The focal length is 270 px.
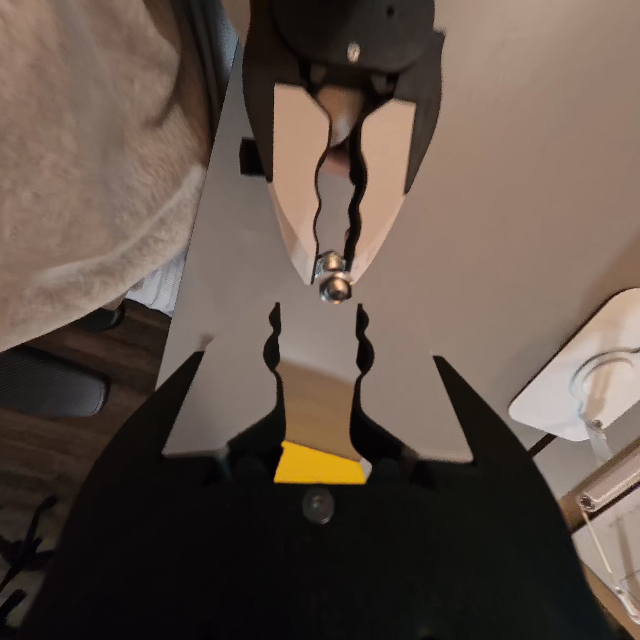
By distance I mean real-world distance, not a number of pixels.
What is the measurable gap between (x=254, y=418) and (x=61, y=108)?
19.4 cm

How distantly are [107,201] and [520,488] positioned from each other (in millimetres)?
262

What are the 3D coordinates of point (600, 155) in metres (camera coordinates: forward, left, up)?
(0.263, -0.274, 0.161)

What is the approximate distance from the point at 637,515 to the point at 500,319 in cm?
21.3

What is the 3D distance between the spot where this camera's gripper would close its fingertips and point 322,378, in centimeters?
24.5

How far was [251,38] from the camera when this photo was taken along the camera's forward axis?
116 mm

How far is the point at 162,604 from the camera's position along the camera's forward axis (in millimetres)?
39

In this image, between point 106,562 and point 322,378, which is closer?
point 106,562

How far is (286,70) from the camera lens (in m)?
0.121

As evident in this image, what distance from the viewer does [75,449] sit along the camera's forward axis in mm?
1433

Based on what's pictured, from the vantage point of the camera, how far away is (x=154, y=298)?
405 millimetres

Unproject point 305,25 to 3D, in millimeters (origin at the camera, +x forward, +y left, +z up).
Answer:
(115, 6, 126)

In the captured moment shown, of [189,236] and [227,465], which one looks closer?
[227,465]

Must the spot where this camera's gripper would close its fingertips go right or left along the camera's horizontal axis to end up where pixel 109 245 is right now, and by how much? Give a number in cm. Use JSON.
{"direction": "left", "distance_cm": 15.6}

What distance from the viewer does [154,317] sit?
1.119m

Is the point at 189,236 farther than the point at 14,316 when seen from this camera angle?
Yes

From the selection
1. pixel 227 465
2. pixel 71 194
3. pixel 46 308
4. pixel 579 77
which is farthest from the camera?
pixel 579 77

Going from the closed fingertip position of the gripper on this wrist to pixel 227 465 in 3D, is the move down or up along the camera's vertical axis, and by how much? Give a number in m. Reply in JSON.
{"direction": "down", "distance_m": 0.042}

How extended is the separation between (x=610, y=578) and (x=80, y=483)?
2.220 metres

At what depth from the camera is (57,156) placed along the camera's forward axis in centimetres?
14.7

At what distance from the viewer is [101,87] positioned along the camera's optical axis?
17.4 centimetres

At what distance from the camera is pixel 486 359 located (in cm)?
36.4

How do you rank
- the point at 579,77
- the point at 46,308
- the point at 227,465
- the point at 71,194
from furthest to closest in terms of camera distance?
the point at 579,77 > the point at 46,308 > the point at 71,194 > the point at 227,465

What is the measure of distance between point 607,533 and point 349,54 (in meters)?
0.447

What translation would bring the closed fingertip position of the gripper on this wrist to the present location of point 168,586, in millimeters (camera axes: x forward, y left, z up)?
(-105, 23, -47)

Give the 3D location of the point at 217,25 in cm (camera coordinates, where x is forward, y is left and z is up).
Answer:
(24.5, 9.4, 26.9)

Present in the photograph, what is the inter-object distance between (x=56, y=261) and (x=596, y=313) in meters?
0.540
